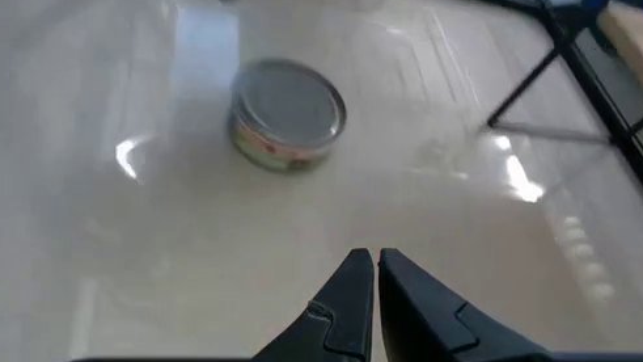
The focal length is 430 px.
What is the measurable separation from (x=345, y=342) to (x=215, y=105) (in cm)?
30.6

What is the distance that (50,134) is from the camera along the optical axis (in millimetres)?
284

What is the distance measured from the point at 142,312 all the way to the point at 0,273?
74mm

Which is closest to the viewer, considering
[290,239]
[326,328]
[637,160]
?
[326,328]

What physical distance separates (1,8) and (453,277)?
0.40 metres

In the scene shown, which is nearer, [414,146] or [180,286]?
[180,286]

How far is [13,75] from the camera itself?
0.30 meters

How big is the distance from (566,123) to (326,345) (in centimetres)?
53.3

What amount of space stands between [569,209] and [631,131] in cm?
18.4

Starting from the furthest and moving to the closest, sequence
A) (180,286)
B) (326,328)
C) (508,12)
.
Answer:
(508,12)
(180,286)
(326,328)

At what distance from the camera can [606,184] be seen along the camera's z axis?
0.45 meters

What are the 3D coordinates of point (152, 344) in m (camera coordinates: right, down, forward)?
(-0.091, 0.088, 0.230)

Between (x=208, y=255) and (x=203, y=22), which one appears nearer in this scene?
(x=208, y=255)

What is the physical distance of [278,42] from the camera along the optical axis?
1.356 ft

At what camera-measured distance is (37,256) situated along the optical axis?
239mm

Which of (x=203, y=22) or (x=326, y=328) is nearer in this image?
(x=326, y=328)

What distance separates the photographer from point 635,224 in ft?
1.40

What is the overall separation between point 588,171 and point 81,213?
48.2 cm

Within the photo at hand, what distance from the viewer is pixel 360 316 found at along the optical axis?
0.07 m

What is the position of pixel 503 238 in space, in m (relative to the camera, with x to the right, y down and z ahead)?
(0.157, 0.049, 0.358)

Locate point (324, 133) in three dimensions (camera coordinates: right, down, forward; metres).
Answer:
(0.002, -0.035, 0.313)

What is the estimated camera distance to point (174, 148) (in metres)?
0.31

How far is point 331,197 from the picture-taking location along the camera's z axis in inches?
12.82
